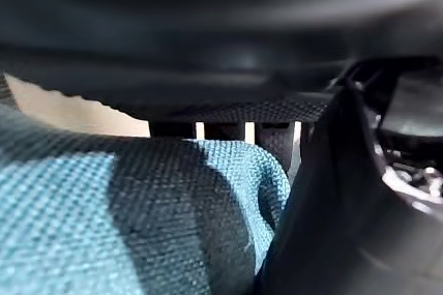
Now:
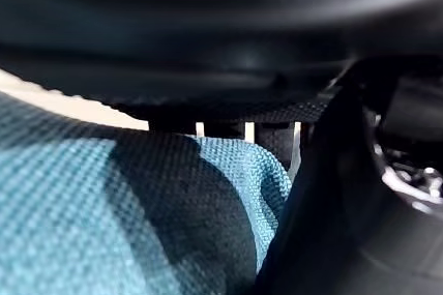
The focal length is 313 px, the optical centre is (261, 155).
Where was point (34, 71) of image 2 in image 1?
on the gripper
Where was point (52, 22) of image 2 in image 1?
on the gripper
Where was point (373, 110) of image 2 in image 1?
on the gripper
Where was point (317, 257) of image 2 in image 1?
on the gripper
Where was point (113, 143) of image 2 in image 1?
on the gripper
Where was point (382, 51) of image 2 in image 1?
on the gripper
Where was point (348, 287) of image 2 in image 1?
on the gripper
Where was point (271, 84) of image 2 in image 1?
on the gripper
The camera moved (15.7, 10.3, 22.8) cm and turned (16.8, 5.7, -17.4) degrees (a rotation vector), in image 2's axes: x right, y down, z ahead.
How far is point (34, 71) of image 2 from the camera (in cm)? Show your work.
Match in image 1: it moves with the camera, so can't triangulate
Depth: about 6.5 cm
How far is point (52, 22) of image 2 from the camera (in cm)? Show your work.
Match in image 1: it moves with the camera, so can't triangulate
Depth: about 5.4 cm
